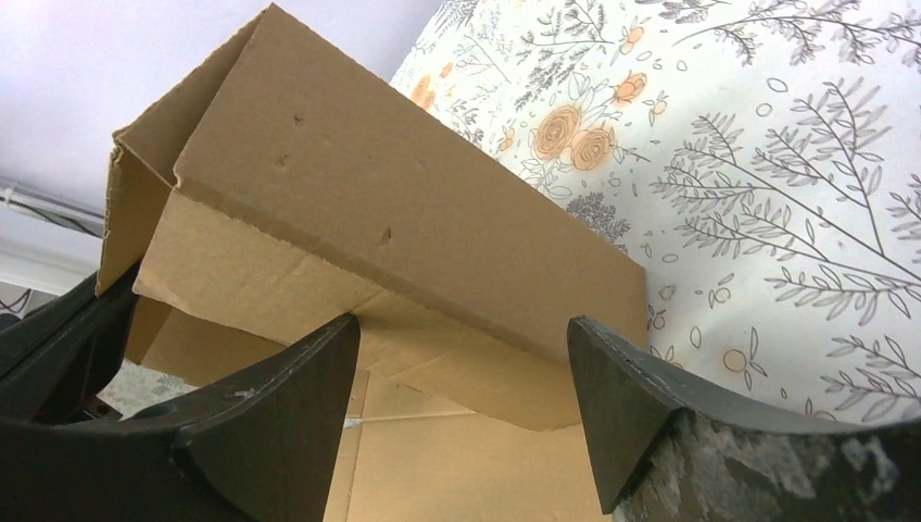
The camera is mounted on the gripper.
tool tip to the paper box at pixel 308,207: 2 inches
